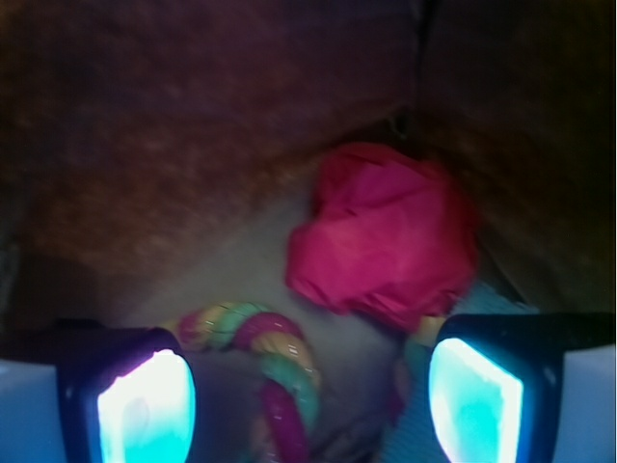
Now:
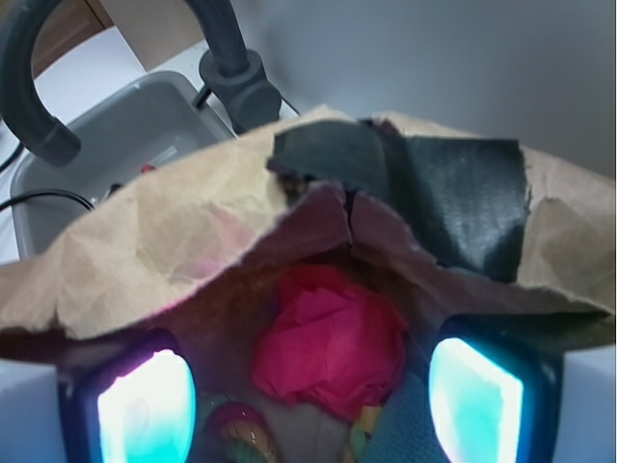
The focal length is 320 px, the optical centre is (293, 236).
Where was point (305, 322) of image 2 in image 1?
[366, 209]
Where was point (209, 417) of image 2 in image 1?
[237, 329]
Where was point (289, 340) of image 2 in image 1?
[345, 232]
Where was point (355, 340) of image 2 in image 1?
[433, 232]
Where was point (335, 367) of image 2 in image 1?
[406, 266]
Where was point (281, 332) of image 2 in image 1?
[334, 222]
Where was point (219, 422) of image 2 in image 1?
[248, 334]
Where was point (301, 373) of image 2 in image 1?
[360, 274]
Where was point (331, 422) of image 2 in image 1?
[380, 335]
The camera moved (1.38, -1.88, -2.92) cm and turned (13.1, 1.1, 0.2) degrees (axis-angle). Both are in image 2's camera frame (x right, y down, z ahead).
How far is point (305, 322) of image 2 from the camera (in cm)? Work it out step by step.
In image 1: (366, 209)
Lens distortion: small
Without the rotation = (366, 209) rotated by (-13.1, -1.1, -0.2) degrees = (360, 282)
Disparity in x = 360 - 305 = 55 px
Pixels from centre = 360 - 293 = 67 px
Depth = (focal length * move right - pixels from centre * move ahead) / disparity = (320 * 1.38 - 67 * (-2.92)) / 55 = (441.6 - (-195.64)) / 55 = 637.24 / 55 = 11.6 cm
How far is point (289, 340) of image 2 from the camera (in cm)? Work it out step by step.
In image 1: (345, 232)
Lens distortion: small
Without the rotation = (345, 232) rotated by (-13.1, -1.1, -0.2) degrees = (340, 306)
Disparity in x = 340 - 289 = 51 px
Pixels from centre = 340 - 293 = 47 px
Depth = (focal length * move right - pixels from centre * move ahead) / disparity = (320 * 1.38 - 47 * (-2.92)) / 51 = (441.6 - (-137.24)) / 51 = 578.84 / 51 = 11.3 cm
